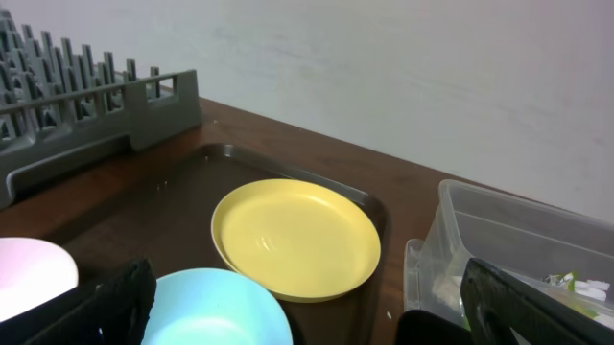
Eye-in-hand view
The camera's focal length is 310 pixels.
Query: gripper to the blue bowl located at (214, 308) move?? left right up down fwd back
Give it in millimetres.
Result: Left 71 mm, then down 128 mm, then forward 104 mm
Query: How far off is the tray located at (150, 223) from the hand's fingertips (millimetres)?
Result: About 291 mm
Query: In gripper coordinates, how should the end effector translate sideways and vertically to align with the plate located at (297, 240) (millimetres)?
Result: Left 8 mm, then down 145 mm
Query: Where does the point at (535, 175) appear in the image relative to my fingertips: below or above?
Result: Above
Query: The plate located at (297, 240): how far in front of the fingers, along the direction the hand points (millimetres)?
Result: About 215 mm
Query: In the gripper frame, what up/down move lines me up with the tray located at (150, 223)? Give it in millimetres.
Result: Down 119 mm
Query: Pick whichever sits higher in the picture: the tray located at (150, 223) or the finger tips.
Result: The tray located at (150, 223)
